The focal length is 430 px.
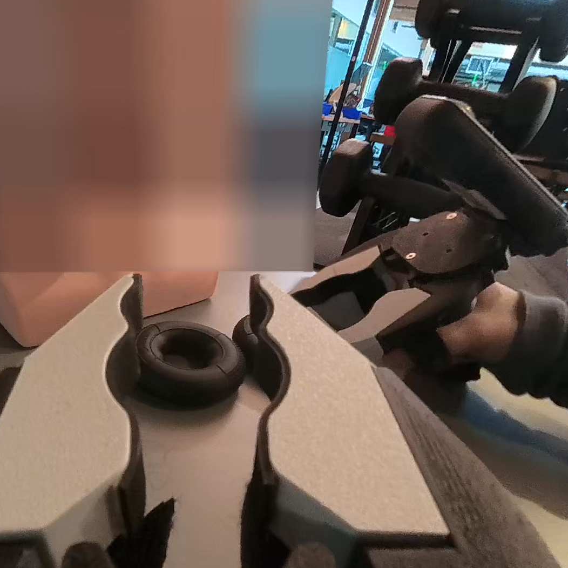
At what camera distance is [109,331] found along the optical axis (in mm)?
97

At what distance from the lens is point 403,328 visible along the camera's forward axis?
26.2 centimetres

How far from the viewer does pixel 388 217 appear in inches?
20.81

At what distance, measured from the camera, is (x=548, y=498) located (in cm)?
25.6

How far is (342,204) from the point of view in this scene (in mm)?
508

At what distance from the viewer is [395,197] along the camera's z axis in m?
0.49

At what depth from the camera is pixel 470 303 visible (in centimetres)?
26.8

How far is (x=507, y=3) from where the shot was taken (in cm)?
48.7
